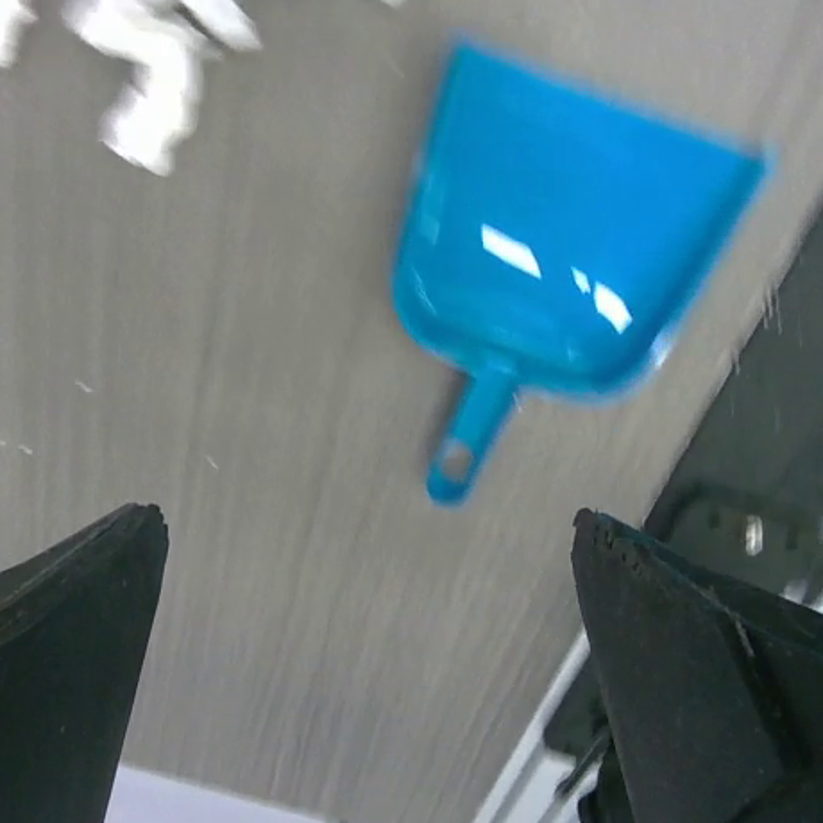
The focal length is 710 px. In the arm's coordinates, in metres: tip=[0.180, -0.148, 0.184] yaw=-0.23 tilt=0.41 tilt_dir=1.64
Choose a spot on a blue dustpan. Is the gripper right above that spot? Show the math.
Blue dustpan: at (571, 217)
Going straight down, the gripper lands at: (422, 284)
Offset right in the image ≈ 0.060 m
Offset up in the image ≈ 0.029 m
Image right, in the arm's axes = (cos(yaw), sin(yaw)) = (cos(-0.23), sin(-0.23)) = (0.974, -0.228)
Image up, in the arm's axes = (-sin(yaw), cos(yaw)) = (0.228, 0.974)
Move = offset right · image right + offset up · image up = 0.060 · (0.974, -0.228) + 0.029 · (0.228, 0.974) = (0.065, 0.015) m
Goal = tip + move = (0.180, -0.148) + (0.065, 0.015) = (0.245, -0.133) m
Length of the move = √(0.065² + 0.015²) = 0.067 m
Lined up (within 0.02 m)? 0.067 ≥ 0.02, so no
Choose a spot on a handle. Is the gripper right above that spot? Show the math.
Handle: at (487, 399)
Going straight down, the gripper lands at: (422, 284)
Offset right in the image ≈ 0.030 m
Offset up in the image ≈ -0.046 m
Image right, in the arm's axes = (cos(yaw), sin(yaw)) = (cos(-0.23), sin(-0.23)) = (0.974, -0.228)
Image up, in the arm's axes = (-sin(yaw), cos(yaw)) = (0.228, 0.974)
Move = offset right · image right + offset up · image up = 0.030 · (0.974, -0.228) + (-0.046) · (0.228, 0.974) = (0.019, -0.052) m
Goal = tip + move = (0.180, -0.148) + (0.019, -0.052) = (0.199, -0.200) m
Length of the move = √(0.019² + (-0.052)²) = 0.055 m
Lined up (within 0.02 m)? 0.055 ≥ 0.02, so no
